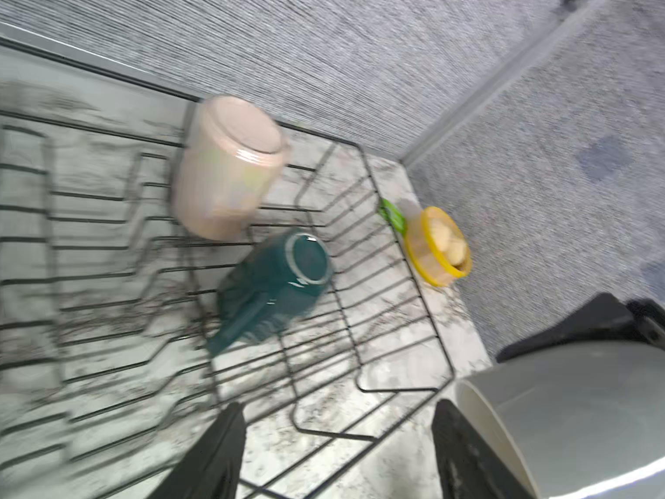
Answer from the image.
[request] Which sideways direction, right or left, would bring the gripper nearer to the dark teal mug as the camera sees it?
[reply] Left
[request] Quick one, camera's view: which side of the dark teal mug is farther from the gripper, right or left?
[reply] Left
